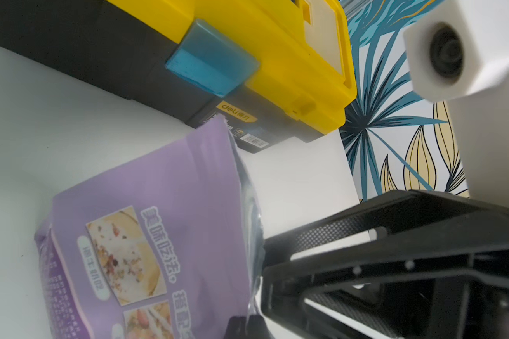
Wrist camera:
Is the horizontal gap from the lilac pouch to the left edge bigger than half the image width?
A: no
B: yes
A: no
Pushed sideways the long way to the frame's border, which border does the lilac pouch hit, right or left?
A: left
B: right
B: right
